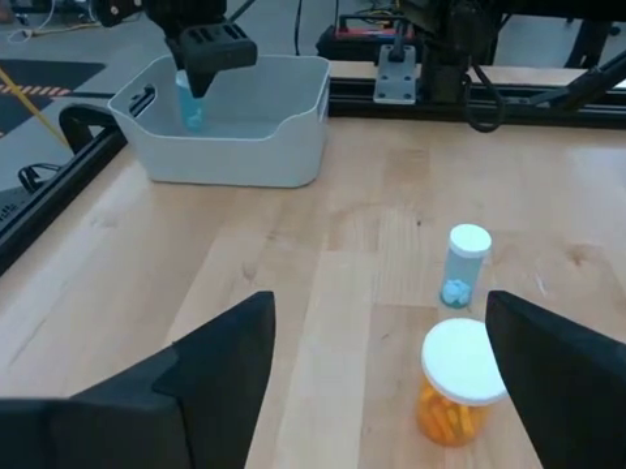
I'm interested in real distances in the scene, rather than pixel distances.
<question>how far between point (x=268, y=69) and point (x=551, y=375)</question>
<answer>17.8 inches</answer>
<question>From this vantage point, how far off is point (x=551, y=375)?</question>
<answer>3.0 inches</answer>
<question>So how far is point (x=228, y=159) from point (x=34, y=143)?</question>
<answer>90.6 inches</answer>
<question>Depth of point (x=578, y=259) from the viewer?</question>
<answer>12.7 inches</answer>
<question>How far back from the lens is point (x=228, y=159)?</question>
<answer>15.7 inches</answer>
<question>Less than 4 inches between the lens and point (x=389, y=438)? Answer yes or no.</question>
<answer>no</answer>
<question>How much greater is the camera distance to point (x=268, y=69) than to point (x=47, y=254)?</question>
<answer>3.7 inches</answer>
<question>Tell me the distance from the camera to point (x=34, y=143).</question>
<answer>88.1 inches</answer>
